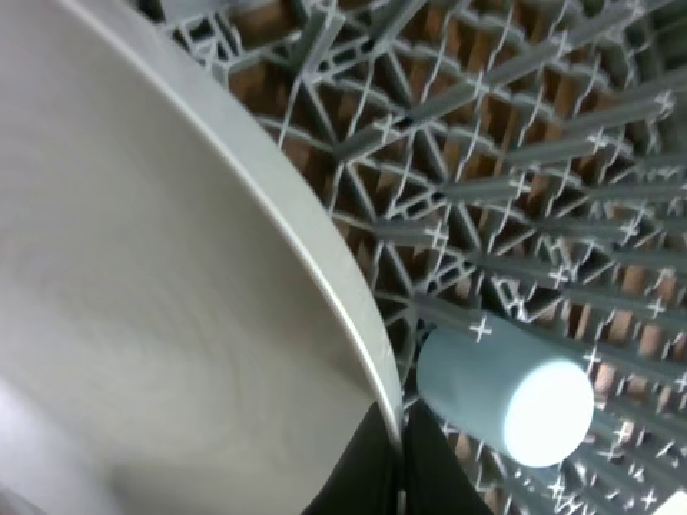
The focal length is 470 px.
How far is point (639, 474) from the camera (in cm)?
38.8
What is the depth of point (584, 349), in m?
0.349
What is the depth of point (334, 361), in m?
0.098
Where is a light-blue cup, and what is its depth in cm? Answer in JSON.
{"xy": [507, 401], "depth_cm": 22.6}
